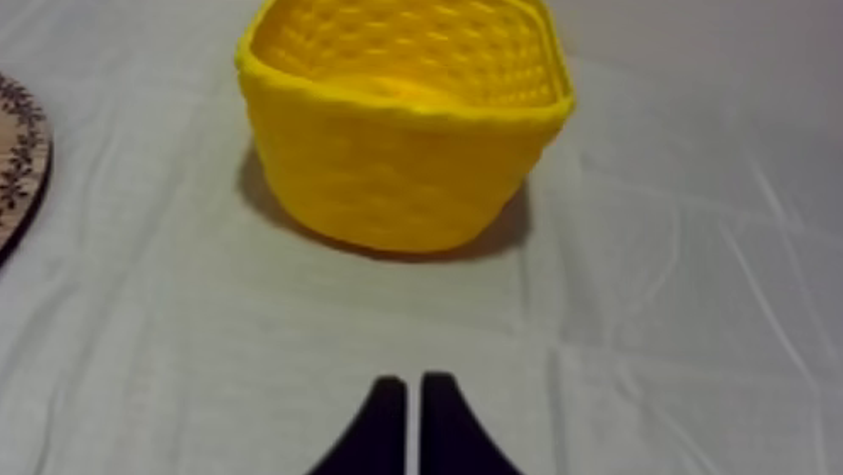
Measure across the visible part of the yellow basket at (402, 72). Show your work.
Real span ≈ 16.1 cm
Edges: (237, 67), (552, 137)
Span in pixels = √((552 − 237)² + (137 − 67)²) = 323 px
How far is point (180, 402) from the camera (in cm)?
28.5
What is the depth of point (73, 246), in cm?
33.0
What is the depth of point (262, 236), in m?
0.37
